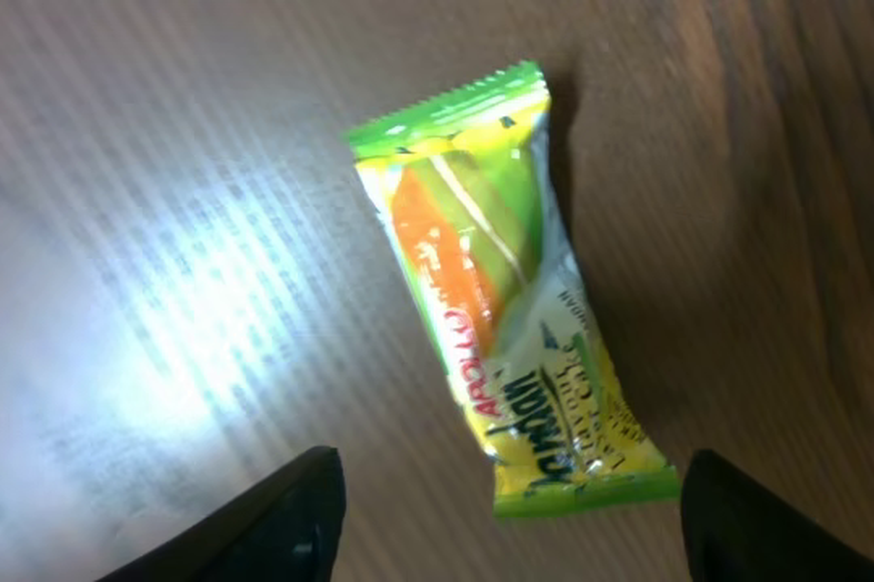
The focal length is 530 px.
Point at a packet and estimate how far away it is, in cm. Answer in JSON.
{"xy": [452, 154], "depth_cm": 13.1}
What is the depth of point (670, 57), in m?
0.150
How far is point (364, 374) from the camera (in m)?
0.164
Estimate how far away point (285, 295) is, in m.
0.159
